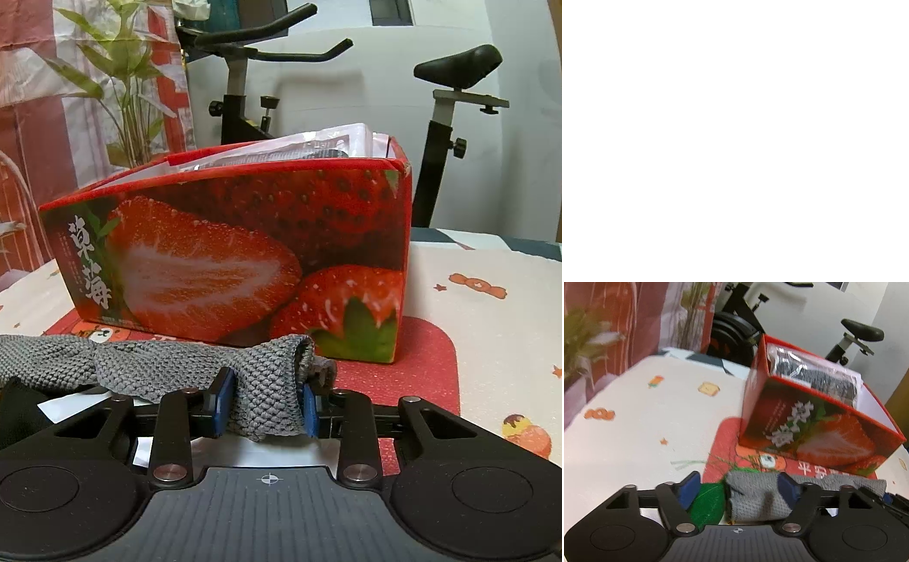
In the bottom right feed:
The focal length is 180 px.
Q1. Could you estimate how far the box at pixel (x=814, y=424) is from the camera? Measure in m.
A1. around 0.231m

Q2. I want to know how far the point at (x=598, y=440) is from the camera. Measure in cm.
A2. around 20.6cm

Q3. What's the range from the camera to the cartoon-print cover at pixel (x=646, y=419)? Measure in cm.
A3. around 26.2cm

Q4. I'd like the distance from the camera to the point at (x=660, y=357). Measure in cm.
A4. around 42.6cm

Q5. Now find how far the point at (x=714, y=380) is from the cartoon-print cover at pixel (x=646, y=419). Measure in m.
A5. around 0.190m

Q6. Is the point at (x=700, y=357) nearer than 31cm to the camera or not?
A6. nope

